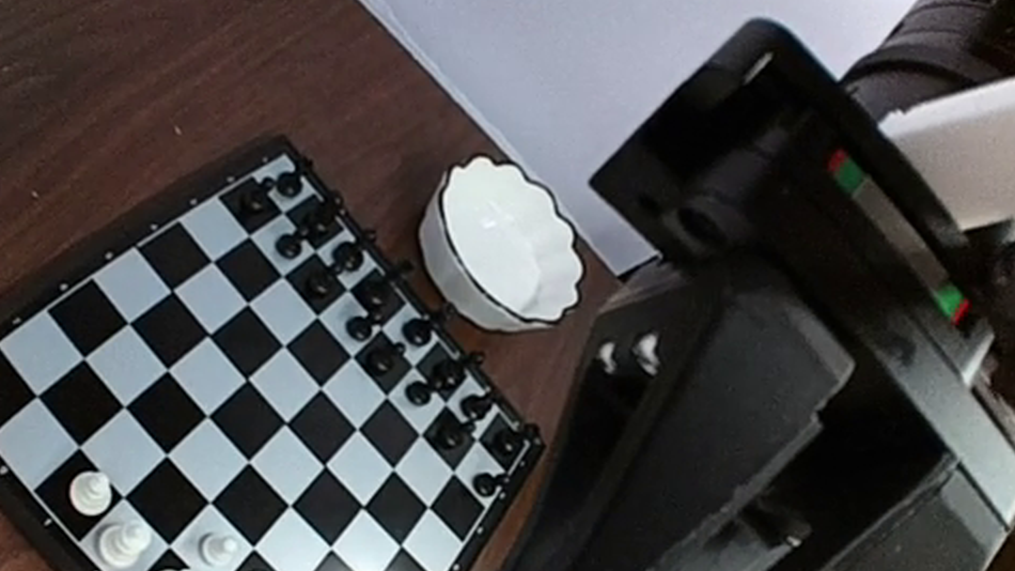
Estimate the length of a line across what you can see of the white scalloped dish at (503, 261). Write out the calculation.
Physical span ≈ 12.8 cm
Edge pixels: (441, 189), (565, 313)
Span in the image = sqrt((565 - 441)^2 + (313 - 189)^2) = 175 px
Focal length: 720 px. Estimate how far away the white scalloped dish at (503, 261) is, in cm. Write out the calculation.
Depth = focal length * physical span / span in the image = 720 * 12.8 / 175 = 52.7 cm
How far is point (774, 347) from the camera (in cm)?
8.5
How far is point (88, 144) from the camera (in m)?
0.352
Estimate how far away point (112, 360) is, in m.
0.313
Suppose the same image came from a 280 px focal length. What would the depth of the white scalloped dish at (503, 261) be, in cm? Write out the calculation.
Depth = focal length * physical span / span in the image = 280 * 12.8 / 175 = 20.5 cm
